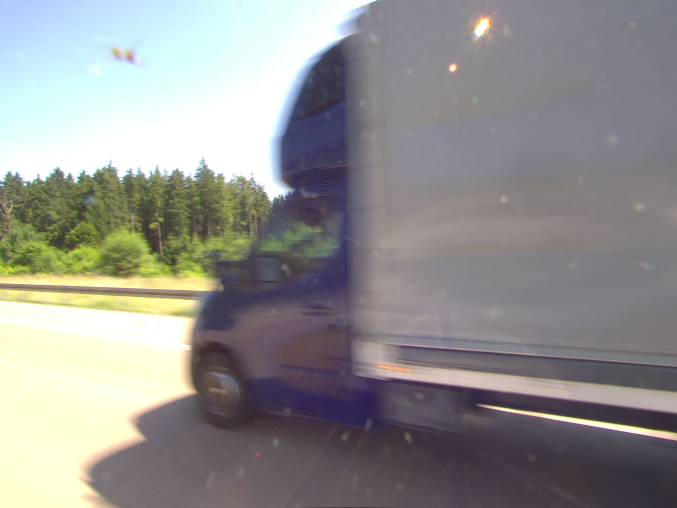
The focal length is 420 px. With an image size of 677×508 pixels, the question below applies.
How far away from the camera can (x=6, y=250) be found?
7427cm

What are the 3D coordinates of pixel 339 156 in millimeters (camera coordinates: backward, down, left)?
(-3201, -714, -15)

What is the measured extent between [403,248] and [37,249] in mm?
78861

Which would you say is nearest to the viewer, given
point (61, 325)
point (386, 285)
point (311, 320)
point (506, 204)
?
point (506, 204)

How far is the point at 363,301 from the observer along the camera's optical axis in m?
3.05

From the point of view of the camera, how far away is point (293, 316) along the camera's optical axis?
3383 mm

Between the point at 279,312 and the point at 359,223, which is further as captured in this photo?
the point at 279,312

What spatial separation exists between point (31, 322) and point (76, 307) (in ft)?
15.0

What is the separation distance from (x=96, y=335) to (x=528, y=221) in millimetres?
9533

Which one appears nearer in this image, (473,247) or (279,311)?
(473,247)

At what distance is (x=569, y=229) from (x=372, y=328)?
1397 mm

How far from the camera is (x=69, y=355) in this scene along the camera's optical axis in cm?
710

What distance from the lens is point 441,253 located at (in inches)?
110

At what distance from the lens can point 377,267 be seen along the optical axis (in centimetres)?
295

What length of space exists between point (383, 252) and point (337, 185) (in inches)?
23.6

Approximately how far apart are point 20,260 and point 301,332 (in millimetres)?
80552

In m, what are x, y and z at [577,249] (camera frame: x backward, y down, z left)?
(-2.09, -0.02, -1.22)

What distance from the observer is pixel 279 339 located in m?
3.43

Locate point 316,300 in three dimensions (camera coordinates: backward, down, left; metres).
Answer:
(-3.05, 0.33, 0.16)

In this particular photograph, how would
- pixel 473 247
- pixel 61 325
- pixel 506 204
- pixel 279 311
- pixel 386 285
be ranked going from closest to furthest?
1. pixel 506 204
2. pixel 473 247
3. pixel 386 285
4. pixel 279 311
5. pixel 61 325

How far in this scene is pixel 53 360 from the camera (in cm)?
671

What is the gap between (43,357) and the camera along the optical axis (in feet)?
22.9
